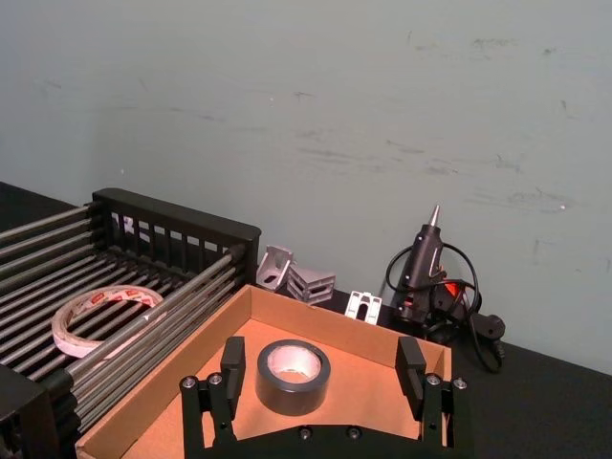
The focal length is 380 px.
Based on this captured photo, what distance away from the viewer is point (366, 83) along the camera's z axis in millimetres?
385

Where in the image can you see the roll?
[292,377]

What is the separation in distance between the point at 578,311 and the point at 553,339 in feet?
0.133

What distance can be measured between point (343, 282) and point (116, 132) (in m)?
0.392

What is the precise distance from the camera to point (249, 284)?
380 mm

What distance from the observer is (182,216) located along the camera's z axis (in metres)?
0.402

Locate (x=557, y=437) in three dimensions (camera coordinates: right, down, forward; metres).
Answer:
(0.199, 0.162, 0.298)

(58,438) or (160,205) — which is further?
(160,205)

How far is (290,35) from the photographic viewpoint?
401 millimetres

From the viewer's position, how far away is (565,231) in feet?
1.165

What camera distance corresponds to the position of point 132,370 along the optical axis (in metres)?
0.255

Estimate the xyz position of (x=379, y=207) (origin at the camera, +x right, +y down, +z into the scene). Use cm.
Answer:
(7.9, -3.1, 42.0)

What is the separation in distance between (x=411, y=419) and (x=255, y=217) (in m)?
0.300

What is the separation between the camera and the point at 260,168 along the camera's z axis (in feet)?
1.529

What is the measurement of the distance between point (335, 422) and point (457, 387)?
0.540 feet

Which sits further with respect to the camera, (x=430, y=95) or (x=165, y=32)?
(x=165, y=32)

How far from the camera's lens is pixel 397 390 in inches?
12.76

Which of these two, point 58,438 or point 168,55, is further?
point 168,55
